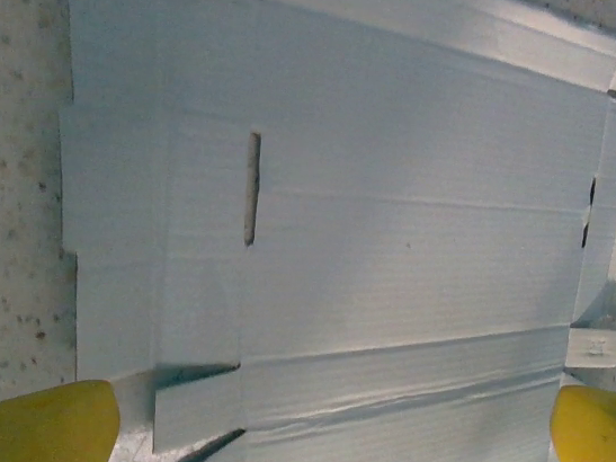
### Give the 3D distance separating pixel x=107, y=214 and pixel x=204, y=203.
0.030 m

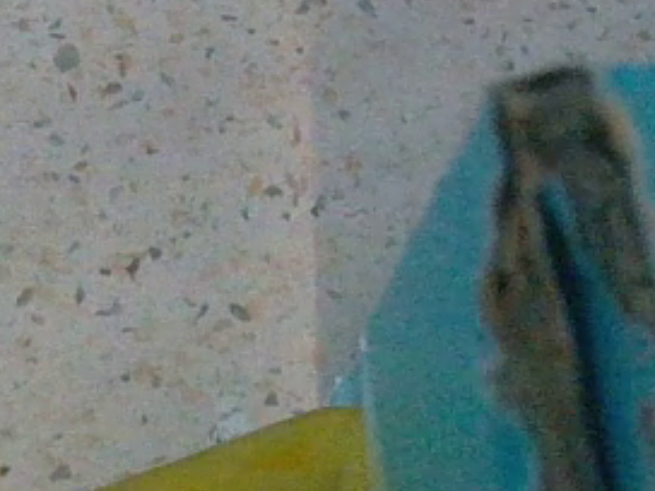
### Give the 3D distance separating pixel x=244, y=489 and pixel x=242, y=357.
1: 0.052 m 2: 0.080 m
2: 0.080 m

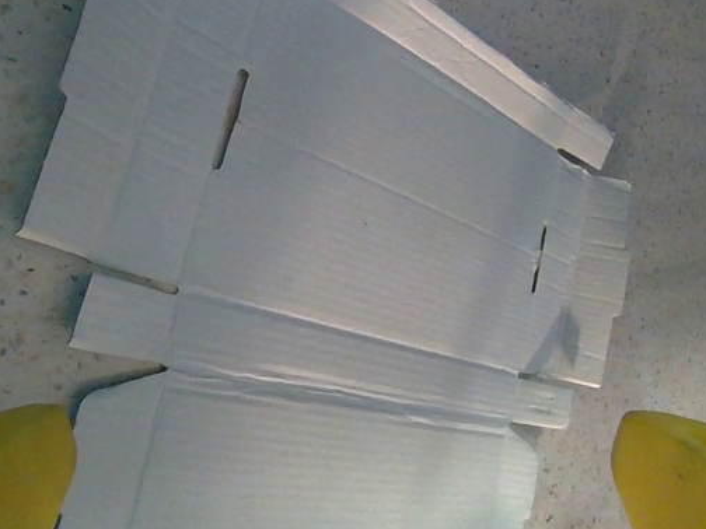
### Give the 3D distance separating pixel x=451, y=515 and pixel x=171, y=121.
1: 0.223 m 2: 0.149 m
1: 0.223 m

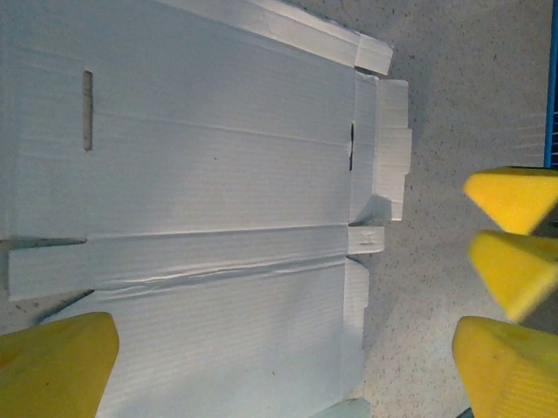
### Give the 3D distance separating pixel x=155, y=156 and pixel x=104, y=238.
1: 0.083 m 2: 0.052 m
2: 0.052 m

